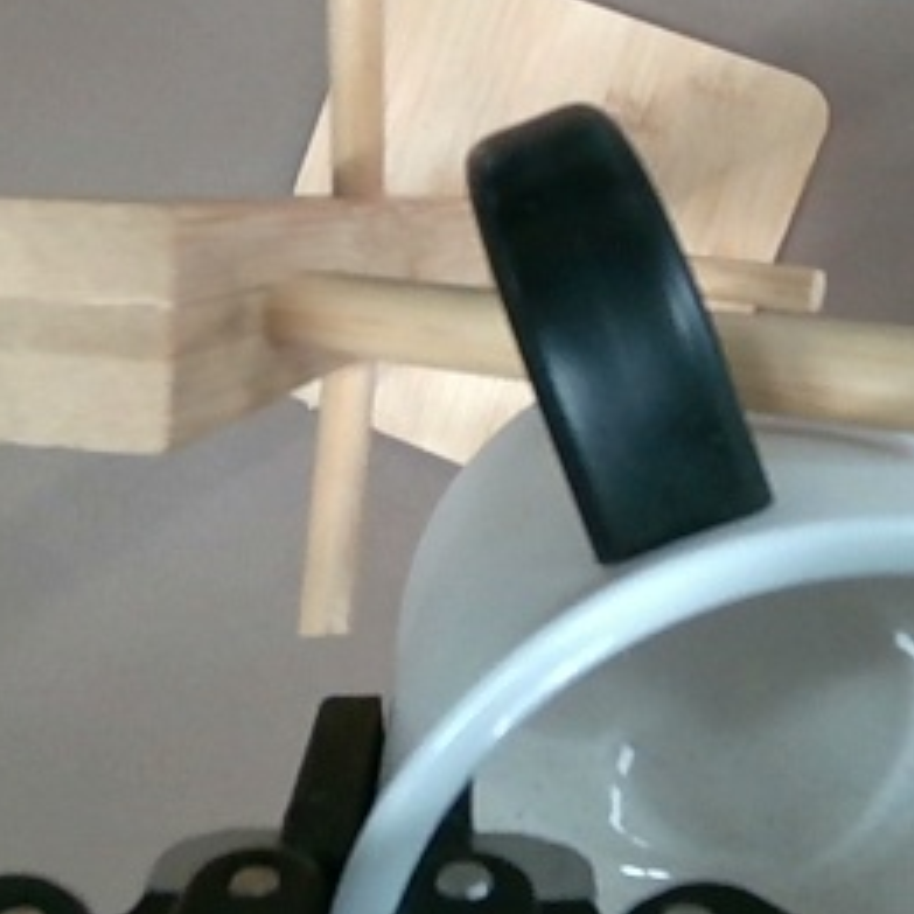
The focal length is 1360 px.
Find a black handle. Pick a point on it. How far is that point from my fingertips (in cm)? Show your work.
Where the fingertips would meet: at (392, 825), depth: about 16.4 cm
Black handle: at (586, 260), depth: about 11.0 cm
Ahead = object depth - fingertip depth = 11.0 - 16.4 = -5.4 cm
Right of the fingertips: about 1.9 cm
Down from the fingertips: about -6.6 cm
Distance = sqrt(ahead^2 + right^2 + down^2) = sqrt((-5.4)^2 + 1.9^2 + (-6.6)^2) = 8.7 cm
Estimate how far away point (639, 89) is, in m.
0.448
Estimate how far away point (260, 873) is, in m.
0.119
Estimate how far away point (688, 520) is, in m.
0.112
